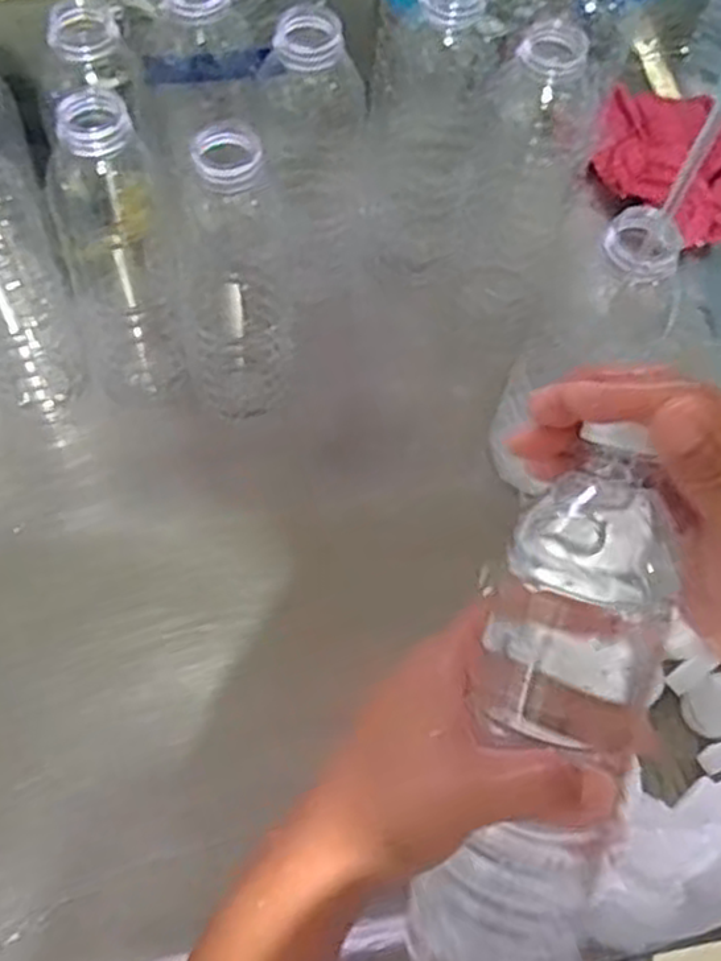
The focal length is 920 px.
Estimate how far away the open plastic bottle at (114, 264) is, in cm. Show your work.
Endpoints: (77, 91), (153, 400)
Real size ≈ 17.4 cm
Size in the image = sqrt((153 - 77)^2 + (400 - 91)^2) = 318 px
Distance from the camera = focal length * real size / size in the image = 920 * 17.4 / 318 = 50.3 cm
